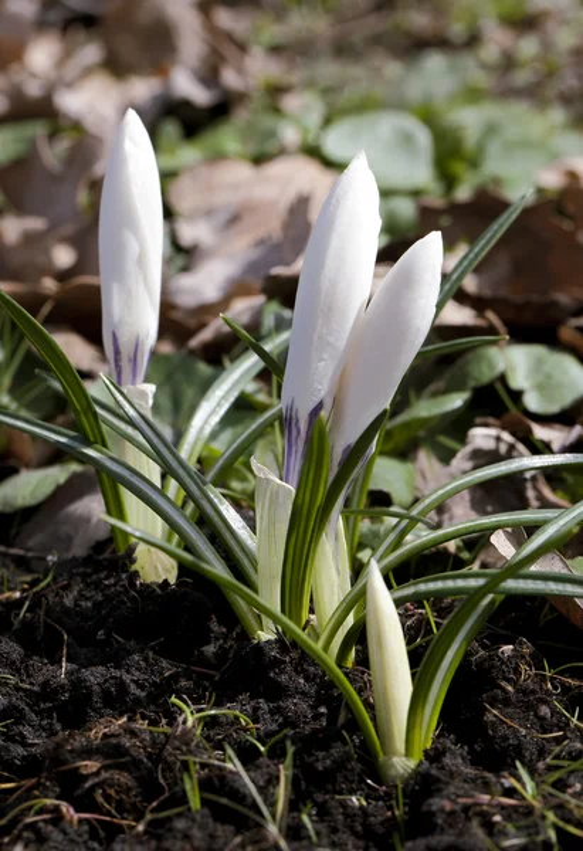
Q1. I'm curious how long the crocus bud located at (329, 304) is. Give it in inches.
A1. 1.8in or so.

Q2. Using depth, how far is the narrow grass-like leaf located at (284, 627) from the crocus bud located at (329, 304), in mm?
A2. roughly 43mm

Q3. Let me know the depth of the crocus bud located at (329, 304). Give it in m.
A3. 0.216m.

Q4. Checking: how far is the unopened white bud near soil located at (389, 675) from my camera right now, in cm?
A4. Estimated at 21.0cm.

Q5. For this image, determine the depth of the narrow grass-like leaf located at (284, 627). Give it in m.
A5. I'd say 0.208m.

